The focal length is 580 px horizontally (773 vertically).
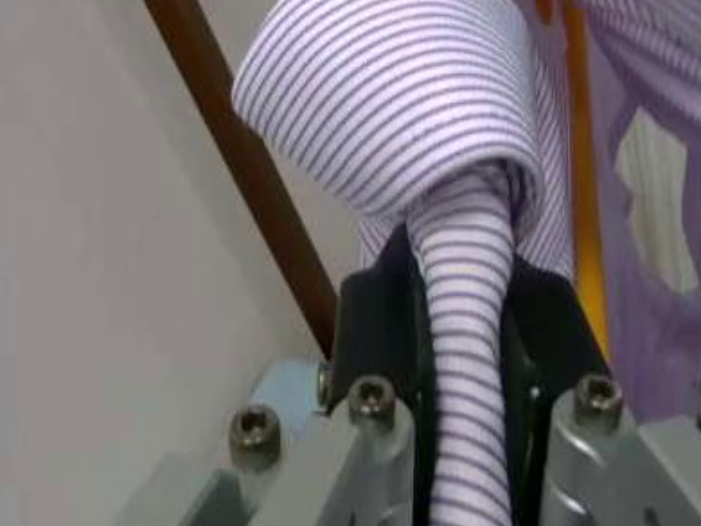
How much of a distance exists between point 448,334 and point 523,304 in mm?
16

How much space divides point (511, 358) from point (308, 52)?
6.4 cm

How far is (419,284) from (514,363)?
0.023 meters

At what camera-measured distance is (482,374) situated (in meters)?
0.108

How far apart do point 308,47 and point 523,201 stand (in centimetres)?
5.4

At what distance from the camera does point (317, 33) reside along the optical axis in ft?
0.412

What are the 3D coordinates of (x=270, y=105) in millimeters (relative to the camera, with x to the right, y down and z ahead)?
(-17, -26, 131)

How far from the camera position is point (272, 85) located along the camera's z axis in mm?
130

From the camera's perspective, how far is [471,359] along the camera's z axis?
0.357ft

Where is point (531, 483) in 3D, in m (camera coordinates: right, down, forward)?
(0.032, 0.029, 0.101)

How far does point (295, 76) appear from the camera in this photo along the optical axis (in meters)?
0.127

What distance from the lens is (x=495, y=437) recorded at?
105 mm

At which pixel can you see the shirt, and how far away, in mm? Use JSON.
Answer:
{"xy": [461, 431], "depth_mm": 104}

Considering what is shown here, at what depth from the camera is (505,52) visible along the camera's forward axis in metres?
0.125

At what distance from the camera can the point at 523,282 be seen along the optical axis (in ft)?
0.392
